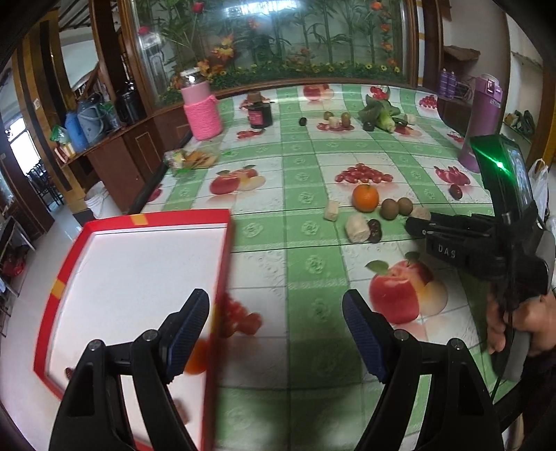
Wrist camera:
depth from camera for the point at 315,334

16.5 cm

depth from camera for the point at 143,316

17.9 cm

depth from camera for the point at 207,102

40.5 cm

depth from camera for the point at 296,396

13.1 cm

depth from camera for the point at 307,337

16.3 cm

